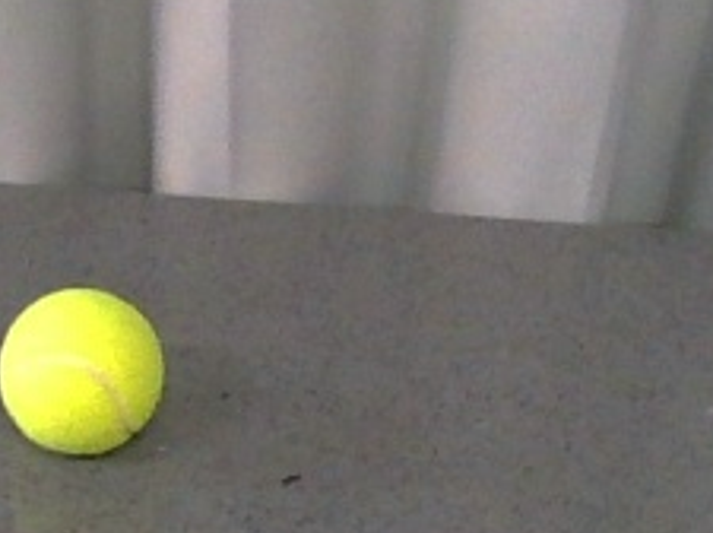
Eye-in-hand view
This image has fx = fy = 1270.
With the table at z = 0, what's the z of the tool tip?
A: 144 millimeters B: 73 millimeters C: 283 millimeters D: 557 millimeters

C

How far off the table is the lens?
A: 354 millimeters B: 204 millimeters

A

